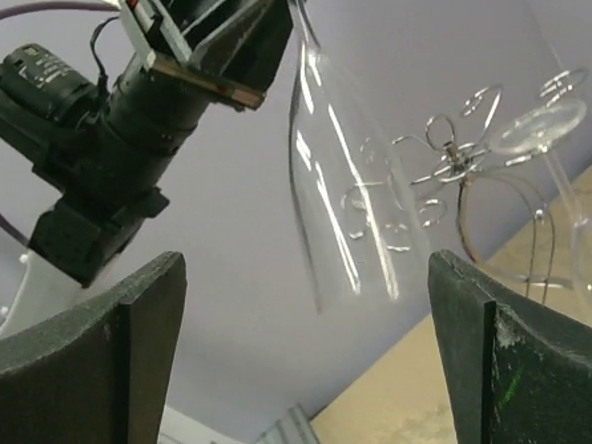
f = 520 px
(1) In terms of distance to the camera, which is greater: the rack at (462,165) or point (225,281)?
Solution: Point (225,281).
